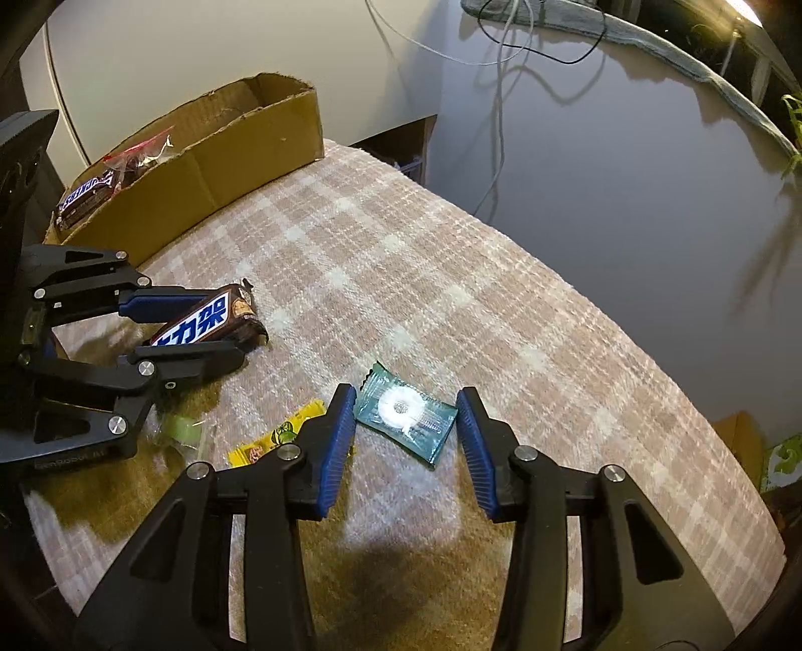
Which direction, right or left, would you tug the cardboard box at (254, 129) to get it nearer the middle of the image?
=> right
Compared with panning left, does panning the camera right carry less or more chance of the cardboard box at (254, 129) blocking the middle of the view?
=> less
